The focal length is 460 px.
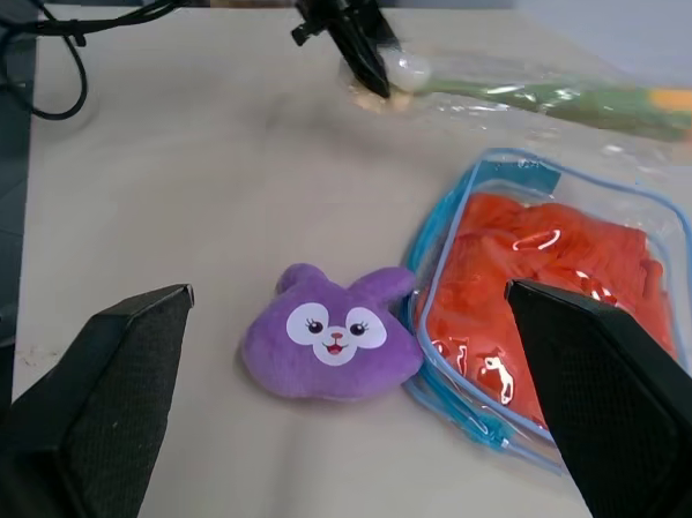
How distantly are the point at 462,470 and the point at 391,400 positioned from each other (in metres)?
0.050

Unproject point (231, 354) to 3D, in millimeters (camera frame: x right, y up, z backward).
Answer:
(-66, -55, -260)

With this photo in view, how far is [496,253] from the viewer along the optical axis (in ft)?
1.023

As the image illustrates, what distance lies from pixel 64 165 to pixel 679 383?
0.404 m

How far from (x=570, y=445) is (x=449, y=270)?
22.5 centimetres

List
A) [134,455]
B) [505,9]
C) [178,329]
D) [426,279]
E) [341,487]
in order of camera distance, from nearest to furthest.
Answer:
[134,455] < [178,329] < [341,487] < [426,279] < [505,9]

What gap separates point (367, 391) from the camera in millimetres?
231

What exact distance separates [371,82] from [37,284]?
261 mm

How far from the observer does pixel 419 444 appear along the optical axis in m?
0.240

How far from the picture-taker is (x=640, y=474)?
0.062 m

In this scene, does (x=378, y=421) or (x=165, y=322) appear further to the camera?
(x=378, y=421)

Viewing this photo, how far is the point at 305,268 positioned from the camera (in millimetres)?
274

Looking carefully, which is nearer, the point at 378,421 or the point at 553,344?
the point at 553,344

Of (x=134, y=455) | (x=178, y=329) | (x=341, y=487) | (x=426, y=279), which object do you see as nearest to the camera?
(x=134, y=455)

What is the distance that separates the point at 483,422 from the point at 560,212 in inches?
7.21

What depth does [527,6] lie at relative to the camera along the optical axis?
0.820 m

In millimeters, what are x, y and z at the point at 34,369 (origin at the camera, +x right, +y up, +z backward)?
(-166, -59, -236)

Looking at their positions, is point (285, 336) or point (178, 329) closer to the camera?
point (178, 329)

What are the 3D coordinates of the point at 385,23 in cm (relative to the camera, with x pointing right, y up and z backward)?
(2.8, 16.9, -32.5)

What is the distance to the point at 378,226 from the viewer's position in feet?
1.146

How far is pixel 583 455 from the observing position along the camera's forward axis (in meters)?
0.074

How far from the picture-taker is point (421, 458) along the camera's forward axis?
0.234m

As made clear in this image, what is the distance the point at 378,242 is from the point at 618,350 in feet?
0.889
